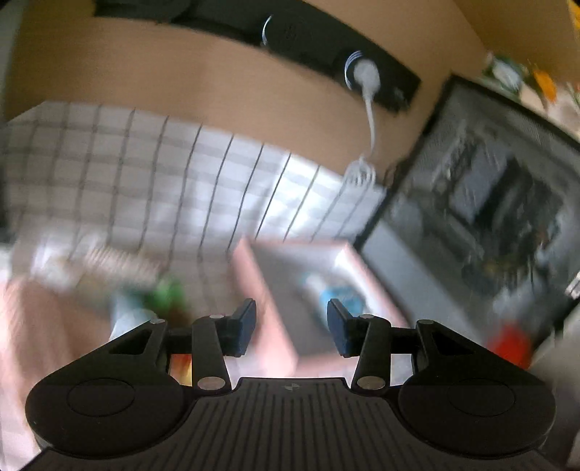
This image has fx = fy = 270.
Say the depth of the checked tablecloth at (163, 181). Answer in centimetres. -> 33 cm.
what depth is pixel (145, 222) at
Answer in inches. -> 13 in.
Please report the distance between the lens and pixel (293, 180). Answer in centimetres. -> 41 cm.
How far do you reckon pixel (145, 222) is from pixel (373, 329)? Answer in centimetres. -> 32 cm.
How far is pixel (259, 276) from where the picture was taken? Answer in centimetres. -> 32 cm.
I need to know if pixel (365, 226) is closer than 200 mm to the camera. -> No.
